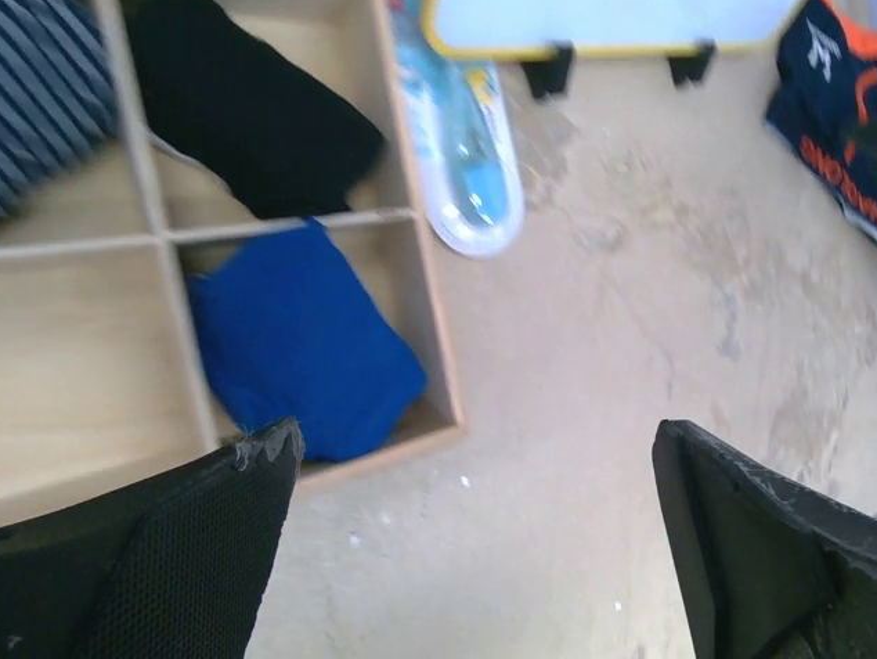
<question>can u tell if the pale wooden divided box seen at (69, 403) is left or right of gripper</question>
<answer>left</answer>
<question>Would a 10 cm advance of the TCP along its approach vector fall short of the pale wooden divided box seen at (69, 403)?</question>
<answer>no</answer>
